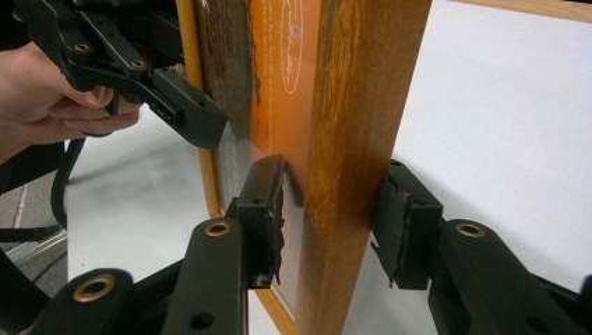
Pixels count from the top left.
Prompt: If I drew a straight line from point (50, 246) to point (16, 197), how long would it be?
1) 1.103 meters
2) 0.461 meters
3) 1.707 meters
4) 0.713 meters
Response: 2

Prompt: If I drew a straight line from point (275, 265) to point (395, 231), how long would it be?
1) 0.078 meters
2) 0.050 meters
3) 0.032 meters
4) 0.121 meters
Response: 3

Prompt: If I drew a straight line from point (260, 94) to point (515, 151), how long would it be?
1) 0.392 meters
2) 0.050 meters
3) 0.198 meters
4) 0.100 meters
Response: 3

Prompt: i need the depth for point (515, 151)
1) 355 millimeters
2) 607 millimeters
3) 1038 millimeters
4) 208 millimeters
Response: 4

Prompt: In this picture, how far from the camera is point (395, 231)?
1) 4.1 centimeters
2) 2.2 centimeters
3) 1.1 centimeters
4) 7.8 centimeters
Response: 4

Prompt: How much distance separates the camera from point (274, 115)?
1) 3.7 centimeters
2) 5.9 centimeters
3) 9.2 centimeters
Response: 3

